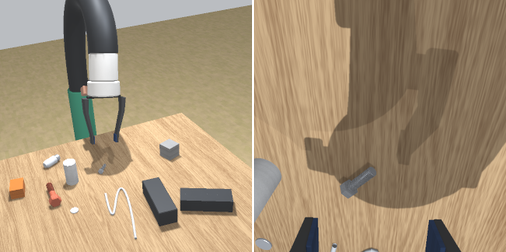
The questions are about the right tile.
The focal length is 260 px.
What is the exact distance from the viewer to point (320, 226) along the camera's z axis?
0.251 meters

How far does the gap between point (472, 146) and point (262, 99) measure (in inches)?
5.95

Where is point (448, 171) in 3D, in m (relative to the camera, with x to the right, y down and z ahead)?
(0.050, 0.033, 0.195)

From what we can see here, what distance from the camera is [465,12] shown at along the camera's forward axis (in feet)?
0.455

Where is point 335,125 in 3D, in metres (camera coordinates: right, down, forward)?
(-0.032, -0.001, 0.186)

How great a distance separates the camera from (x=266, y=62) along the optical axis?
0.543 ft

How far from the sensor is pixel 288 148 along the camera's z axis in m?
0.203

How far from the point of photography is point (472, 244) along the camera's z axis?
23.6 centimetres

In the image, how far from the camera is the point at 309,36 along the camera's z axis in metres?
0.154

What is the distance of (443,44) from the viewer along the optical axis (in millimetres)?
148

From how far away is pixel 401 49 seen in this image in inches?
5.99

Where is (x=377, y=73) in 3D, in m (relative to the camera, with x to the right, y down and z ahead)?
(-0.002, -0.033, 0.161)

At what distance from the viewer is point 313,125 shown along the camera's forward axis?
188 mm
